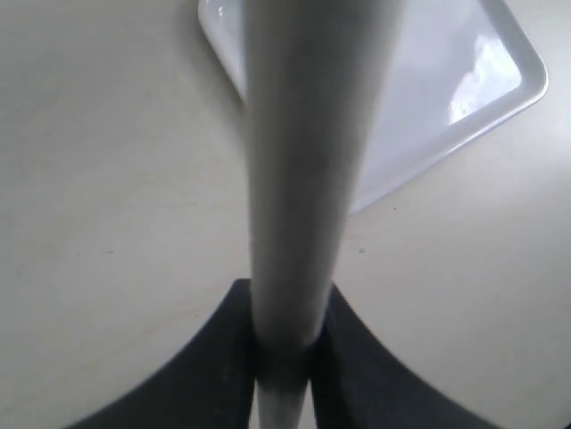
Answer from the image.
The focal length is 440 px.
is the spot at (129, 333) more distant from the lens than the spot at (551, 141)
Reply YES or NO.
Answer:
NO
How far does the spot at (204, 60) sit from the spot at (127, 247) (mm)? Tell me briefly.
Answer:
About 141 millimetres.
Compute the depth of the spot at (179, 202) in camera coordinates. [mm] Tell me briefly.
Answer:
It's 292 millimetres away.
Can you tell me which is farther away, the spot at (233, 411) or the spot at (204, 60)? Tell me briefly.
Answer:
The spot at (204, 60) is the farther one.
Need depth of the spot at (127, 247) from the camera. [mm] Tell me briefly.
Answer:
It's 278 millimetres away.
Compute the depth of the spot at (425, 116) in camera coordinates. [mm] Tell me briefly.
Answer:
Roughly 355 millimetres from the viewpoint.
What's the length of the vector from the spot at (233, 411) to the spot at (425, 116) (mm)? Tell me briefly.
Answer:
Straight line: 329 millimetres.
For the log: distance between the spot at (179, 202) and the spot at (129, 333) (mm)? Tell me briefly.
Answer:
About 86 millimetres.
